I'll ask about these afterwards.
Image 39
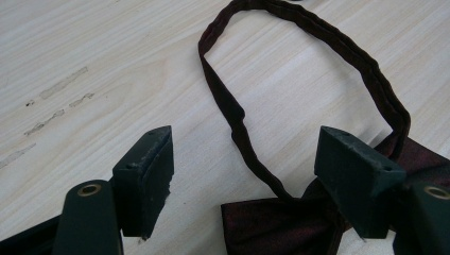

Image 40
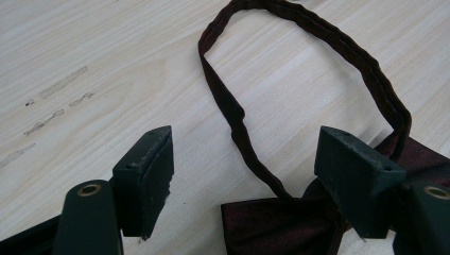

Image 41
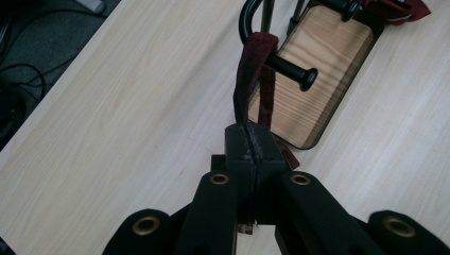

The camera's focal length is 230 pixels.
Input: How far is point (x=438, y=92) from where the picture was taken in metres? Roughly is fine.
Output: 0.29 metres
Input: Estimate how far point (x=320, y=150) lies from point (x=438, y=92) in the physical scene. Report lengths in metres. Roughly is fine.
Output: 0.17 metres
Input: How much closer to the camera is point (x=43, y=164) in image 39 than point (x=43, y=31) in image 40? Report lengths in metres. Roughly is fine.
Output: 0.05 metres
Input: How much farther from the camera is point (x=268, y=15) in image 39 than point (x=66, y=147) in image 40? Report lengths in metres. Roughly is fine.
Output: 0.04 metres
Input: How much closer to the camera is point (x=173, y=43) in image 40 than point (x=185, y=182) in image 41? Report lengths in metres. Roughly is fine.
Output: 0.12 metres
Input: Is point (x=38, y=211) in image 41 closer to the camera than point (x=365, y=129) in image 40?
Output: No
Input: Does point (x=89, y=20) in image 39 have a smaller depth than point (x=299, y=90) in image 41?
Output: Yes
